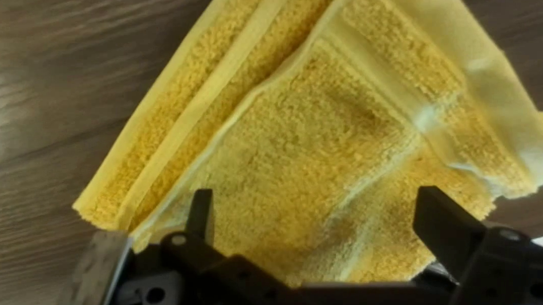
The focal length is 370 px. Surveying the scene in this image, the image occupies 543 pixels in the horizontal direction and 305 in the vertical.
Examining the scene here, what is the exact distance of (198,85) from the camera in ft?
0.500

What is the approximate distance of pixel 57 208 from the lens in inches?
7.31

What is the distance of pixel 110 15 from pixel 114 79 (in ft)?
0.085

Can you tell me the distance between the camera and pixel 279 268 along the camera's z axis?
0.184 meters

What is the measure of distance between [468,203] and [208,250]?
13.5cm

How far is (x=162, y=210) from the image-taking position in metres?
0.169

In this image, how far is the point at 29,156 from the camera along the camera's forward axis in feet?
0.555

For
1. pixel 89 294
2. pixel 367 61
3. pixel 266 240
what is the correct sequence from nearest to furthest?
pixel 89 294
pixel 367 61
pixel 266 240

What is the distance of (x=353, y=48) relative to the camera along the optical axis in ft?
0.465

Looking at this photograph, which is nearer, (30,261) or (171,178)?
(171,178)

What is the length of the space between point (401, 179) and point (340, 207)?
0.031 metres

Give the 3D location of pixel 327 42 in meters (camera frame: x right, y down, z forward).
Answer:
(0.021, -0.041, 0.141)

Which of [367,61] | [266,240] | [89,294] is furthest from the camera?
[266,240]

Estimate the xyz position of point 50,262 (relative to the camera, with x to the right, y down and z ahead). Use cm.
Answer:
(-12.5, 6.2, 20.3)

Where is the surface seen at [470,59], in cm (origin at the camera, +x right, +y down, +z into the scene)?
(7.4, -3.5, 14.3)

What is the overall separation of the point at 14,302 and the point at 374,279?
21.1cm

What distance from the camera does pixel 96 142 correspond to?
0.557 ft

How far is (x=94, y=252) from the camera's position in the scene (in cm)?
10.4

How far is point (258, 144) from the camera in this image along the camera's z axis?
6.29 inches

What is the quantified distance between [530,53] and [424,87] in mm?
71

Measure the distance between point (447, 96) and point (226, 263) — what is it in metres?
0.108

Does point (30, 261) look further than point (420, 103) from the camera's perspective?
Yes

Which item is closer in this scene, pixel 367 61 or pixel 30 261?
pixel 367 61
